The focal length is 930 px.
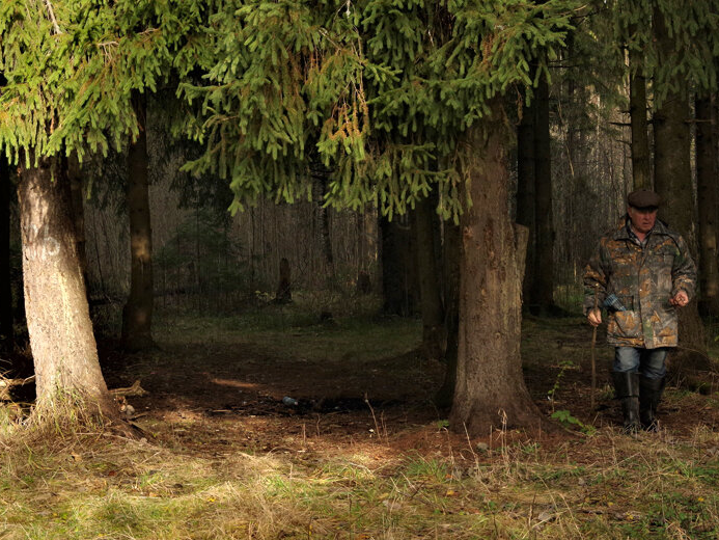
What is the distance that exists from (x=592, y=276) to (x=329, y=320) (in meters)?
11.1

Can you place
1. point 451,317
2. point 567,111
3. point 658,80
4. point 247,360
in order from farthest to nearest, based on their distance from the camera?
point 567,111, point 247,360, point 451,317, point 658,80

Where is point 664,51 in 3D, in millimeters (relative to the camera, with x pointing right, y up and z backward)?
(2911, 2085, -8964)

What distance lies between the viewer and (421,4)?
660cm

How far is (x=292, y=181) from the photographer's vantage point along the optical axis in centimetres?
704

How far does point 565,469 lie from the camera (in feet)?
21.6

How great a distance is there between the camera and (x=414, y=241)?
53.3 feet

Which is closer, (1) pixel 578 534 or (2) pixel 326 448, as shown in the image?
(1) pixel 578 534

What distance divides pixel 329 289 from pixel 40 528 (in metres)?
19.0

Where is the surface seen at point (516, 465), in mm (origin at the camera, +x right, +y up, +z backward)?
(1099, -1373, -6584)

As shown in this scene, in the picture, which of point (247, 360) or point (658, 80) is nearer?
point (658, 80)

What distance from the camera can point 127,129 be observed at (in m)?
7.27

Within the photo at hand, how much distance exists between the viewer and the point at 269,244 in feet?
88.5

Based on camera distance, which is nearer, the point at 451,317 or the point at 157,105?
the point at 157,105

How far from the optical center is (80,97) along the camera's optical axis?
7118mm

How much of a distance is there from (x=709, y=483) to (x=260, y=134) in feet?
12.6

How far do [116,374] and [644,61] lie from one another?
8.02 metres

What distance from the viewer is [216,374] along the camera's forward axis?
1284cm

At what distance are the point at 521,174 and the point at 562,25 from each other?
10.3 m

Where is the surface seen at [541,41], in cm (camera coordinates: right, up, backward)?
(124, 156, -640)

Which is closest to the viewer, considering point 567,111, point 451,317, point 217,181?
point 451,317

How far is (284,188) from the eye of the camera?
7.03 metres

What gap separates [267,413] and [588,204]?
17644 millimetres
